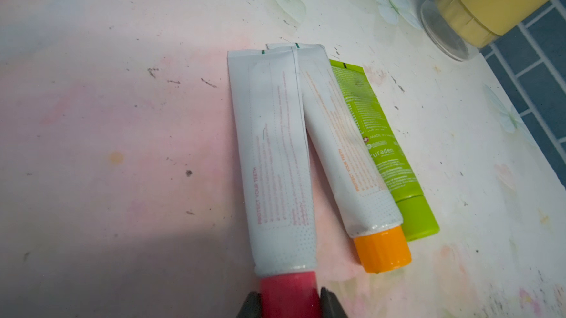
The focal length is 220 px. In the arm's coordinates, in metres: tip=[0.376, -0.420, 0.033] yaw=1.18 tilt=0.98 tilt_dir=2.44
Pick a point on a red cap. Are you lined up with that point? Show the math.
Red cap: pixel (286, 303)
Where the gripper would land if lowered straight down: (292, 289)
Error right in the picture ≈ -0.006 m
Error up in the picture ≈ -0.004 m
Picture right, in the arm's axes = (cos(yaw), sin(yaw)) = (cos(1.18), sin(1.18)) = (0.381, 0.925)
Picture up, in the arm's axes = (-sin(yaw), cos(yaw)) = (-0.925, 0.381)
Move = error right · picture right + error up · picture up = -0.006 · (0.381, 0.925) + (-0.004) · (-0.925, 0.381) = (0.001, -0.007) m
Target = tip + move = (0.376, -0.420) + (0.001, -0.007) = (0.377, -0.427) m
Distance to move = √(0.001² + (-0.007)²) = 0.007 m
Lined up (within 0.02 m)? 0.007 < 0.02, so yes
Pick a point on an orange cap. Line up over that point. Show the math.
Orange cap: pixel (383, 250)
Where the gripper would land if lowered straight down: (292, 289)
Error right in the picture ≈ 0.051 m
Error up in the picture ≈ 0.017 m
Picture right, in the arm's axes = (cos(yaw), sin(yaw)) = (cos(1.18), sin(1.18)) = (0.381, 0.925)
Picture up, in the arm's axes = (-sin(yaw), cos(yaw)) = (-0.925, 0.381)
Move = error right · picture right + error up · picture up = 0.051 · (0.381, 0.925) + 0.017 · (-0.925, 0.381) = (0.004, 0.054) m
Target = tip + move = (0.376, -0.420) + (0.004, 0.054) = (0.380, -0.366) m
Distance to move = √(0.004² + 0.054²) = 0.054 m
Lined up before moving (within 0.02 m)? 0.054 ≥ 0.02, so no
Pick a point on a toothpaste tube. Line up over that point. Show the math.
Toothpaste tube: pixel (275, 165)
Where the gripper would land if lowered straight down: (292, 289)
Error right in the picture ≈ -0.010 m
Error up in the picture ≈ 0.053 m
Picture right, in the arm's axes = (cos(yaw), sin(yaw)) = (cos(1.18), sin(1.18)) = (0.381, 0.925)
Picture up, in the arm's axes = (-sin(yaw), cos(yaw)) = (-0.925, 0.381)
Move = error right · picture right + error up · picture up = -0.010 · (0.381, 0.925) + 0.053 · (-0.925, 0.381) = (-0.053, 0.011) m
Target = tip + move = (0.376, -0.420) + (-0.053, 0.011) = (0.323, -0.409) m
Distance to move = √((-0.053)² + 0.011²) = 0.054 m
Lined up before moving (within 0.02 m)? 0.054 ≥ 0.02, so no
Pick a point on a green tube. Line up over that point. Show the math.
Green tube: pixel (383, 152)
Where the gripper would land if lowered straight down: (292, 289)
Error right in the picture ≈ 0.069 m
Error up in the picture ≈ 0.077 m
Picture right, in the arm's axes = (cos(yaw), sin(yaw)) = (cos(1.18), sin(1.18)) = (0.381, 0.925)
Picture up, in the arm's axes = (-sin(yaw), cos(yaw)) = (-0.925, 0.381)
Move = error right · picture right + error up · picture up = 0.069 · (0.381, 0.925) + 0.077 · (-0.925, 0.381) = (-0.045, 0.093) m
Target = tip + move = (0.376, -0.420) + (-0.045, 0.093) = (0.331, -0.327) m
Distance to move = √((-0.045)² + 0.093²) = 0.103 m
Lined up before moving (within 0.02 m)? 0.103 ≥ 0.02, so no
